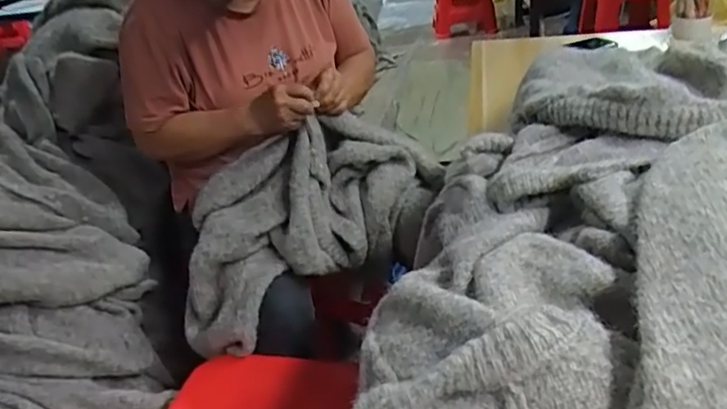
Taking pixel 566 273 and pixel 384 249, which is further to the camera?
pixel 384 249

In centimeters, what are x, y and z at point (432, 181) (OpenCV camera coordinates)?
(11.8, -4.0, 106.1)

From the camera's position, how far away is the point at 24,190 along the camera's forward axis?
1.078 m

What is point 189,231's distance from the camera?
1.189 meters

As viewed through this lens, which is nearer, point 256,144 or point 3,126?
point 256,144

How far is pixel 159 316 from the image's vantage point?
3.865 ft

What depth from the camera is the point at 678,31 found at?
1.410m

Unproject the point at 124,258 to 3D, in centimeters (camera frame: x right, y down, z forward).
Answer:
(-41.1, 9.2, 107.1)

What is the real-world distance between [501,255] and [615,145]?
215mm

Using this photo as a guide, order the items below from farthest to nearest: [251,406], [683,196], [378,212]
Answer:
1. [378,212]
2. [251,406]
3. [683,196]

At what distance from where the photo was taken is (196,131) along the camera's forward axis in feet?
3.300

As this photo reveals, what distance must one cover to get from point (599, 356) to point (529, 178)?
9.42 inches

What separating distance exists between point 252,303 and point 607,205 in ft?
1.872

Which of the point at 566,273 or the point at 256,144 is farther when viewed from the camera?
the point at 256,144

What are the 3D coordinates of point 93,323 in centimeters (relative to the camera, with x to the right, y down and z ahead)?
(-44.3, 19.6, 102.4)

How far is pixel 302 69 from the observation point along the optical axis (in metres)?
1.081

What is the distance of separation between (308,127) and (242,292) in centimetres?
27.9

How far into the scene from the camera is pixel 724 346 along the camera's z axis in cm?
39.2

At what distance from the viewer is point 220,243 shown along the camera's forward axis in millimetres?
989

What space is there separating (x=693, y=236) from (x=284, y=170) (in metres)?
0.691

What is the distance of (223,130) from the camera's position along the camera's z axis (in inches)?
39.51

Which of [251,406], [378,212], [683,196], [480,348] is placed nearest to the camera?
[480,348]

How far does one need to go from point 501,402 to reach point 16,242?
2.875ft
